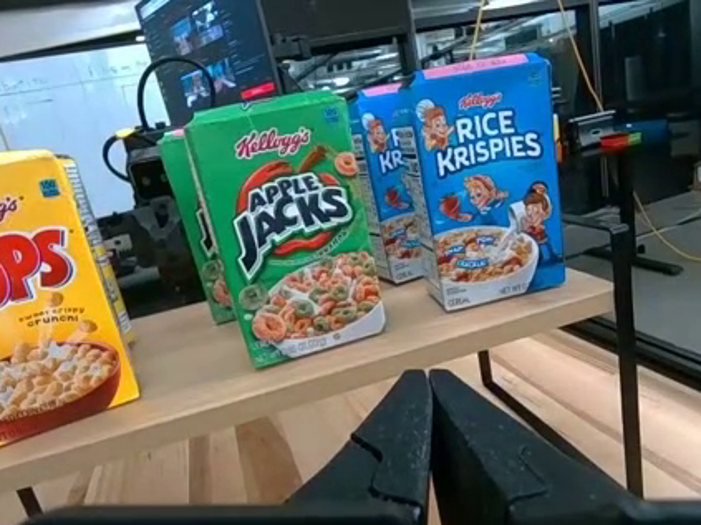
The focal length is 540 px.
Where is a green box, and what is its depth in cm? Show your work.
Position in the image: (269, 148)
Edge pixels: (262, 101), (311, 353)
Span in pixels = √((311 − 262)² + (353 − 101)²) = 257 px
Real span ≈ 12.8 cm
Distance from the camera = focal length × real span / span in pixels = 540 × 12.8 / 257 = 26.9 cm
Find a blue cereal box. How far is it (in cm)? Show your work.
Position in the image: (479, 156)
Edge pixels: (472, 61), (490, 301)
Span in pixels = √((490 − 472)² + (301 − 61)²) = 241 px
Real span ≈ 13.1 cm
Distance from the camera = focal length × real span / span in pixels = 540 × 13.1 / 241 = 29.4 cm
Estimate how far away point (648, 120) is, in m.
4.22
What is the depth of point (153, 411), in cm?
25.3
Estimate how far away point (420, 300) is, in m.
0.34
